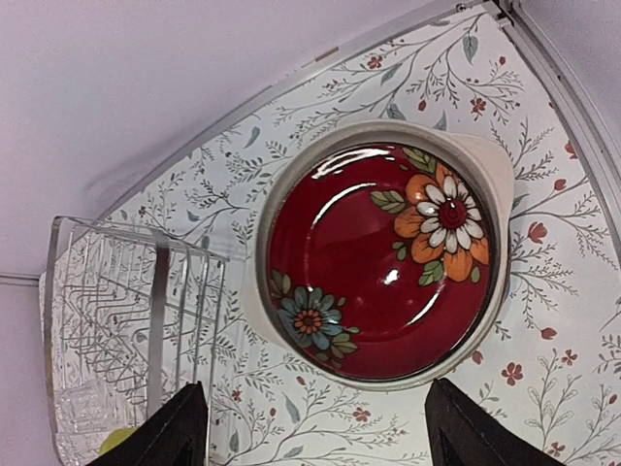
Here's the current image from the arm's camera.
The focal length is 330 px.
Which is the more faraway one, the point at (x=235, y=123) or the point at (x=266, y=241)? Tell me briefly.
I'd go with the point at (x=235, y=123).
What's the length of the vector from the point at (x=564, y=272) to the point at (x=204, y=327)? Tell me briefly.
Approximately 349 millimeters.
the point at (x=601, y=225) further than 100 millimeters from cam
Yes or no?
Yes
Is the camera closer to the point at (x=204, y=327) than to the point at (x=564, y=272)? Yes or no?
No
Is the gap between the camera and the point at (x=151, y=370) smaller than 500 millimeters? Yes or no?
Yes
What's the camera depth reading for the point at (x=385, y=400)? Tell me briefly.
It's 241 millimeters away.
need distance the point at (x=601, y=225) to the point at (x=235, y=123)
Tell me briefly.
Best guess: 377 millimeters.
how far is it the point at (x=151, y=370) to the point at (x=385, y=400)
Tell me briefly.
About 187 millimeters, straight-line.
